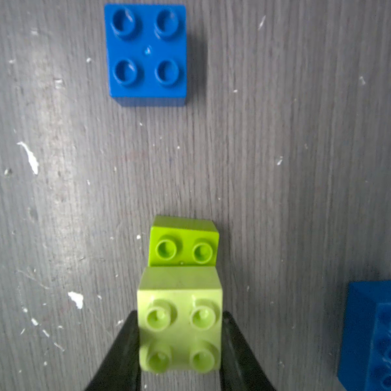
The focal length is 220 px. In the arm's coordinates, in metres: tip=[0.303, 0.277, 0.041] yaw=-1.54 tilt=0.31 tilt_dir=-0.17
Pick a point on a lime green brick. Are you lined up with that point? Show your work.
Lime green brick: pixel (182, 243)
Going straight down, the gripper lands at: (189, 322)
Error right in the picture ≈ -0.003 m
Error up in the picture ≈ 0.031 m
Picture right, in the arm's axes = (cos(yaw), sin(yaw)) = (cos(-1.54), sin(-1.54)) = (0.031, -1.000)
Picture up, in the arm's axes = (-sin(yaw), cos(yaw)) = (1.000, 0.031)
Move = error right * picture right + error up * picture up = -0.003 * (0.031, -1.000) + 0.031 * (1.000, 0.031) = (0.031, 0.004) m
Goal = tip + move = (0.303, 0.277) + (0.031, 0.004) = (0.334, 0.281) m
Length of the move = sqrt(0.031^2 + 0.004^2) = 0.031 m
Lined up (within 0.02 m)? 0.031 >= 0.02, so no
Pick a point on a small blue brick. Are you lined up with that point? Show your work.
Small blue brick: pixel (147, 51)
Going straight down, the gripper lands at: (189, 322)
Error right in the picture ≈ -0.016 m
Error up in the picture ≈ 0.105 m
Picture right, in the arm's axes = (cos(yaw), sin(yaw)) = (cos(-1.54), sin(-1.54)) = (0.031, -1.000)
Picture up, in the arm's axes = (-sin(yaw), cos(yaw)) = (1.000, 0.031)
Move = error right * picture right + error up * picture up = -0.016 * (0.031, -1.000) + 0.105 * (1.000, 0.031) = (0.105, 0.019) m
Goal = tip + move = (0.303, 0.277) + (0.105, 0.019) = (0.408, 0.296) m
Length of the move = sqrt(0.105^2 + 0.019^2) = 0.107 m
Lined up (within 0.02 m)? 0.107 >= 0.02, so no
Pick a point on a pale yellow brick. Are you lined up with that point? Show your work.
Pale yellow brick: pixel (178, 287)
Going straight down, the gripper lands at: (189, 322)
Error right in the picture ≈ -0.004 m
Error up in the picture ≈ 0.021 m
Picture right, in the arm's axes = (cos(yaw), sin(yaw)) = (cos(-1.54), sin(-1.54)) = (0.031, -1.000)
Picture up, in the arm's axes = (-sin(yaw), cos(yaw)) = (1.000, 0.031)
Move = error right * picture right + error up * picture up = -0.004 * (0.031, -1.000) + 0.021 * (1.000, 0.031) = (0.021, 0.005) m
Goal = tip + move = (0.303, 0.277) + (0.021, 0.005) = (0.324, 0.282) m
Length of the move = sqrt(0.021^2 + 0.005^2) = 0.022 m
Lined up (within 0.02 m)? 0.022 >= 0.02, so no
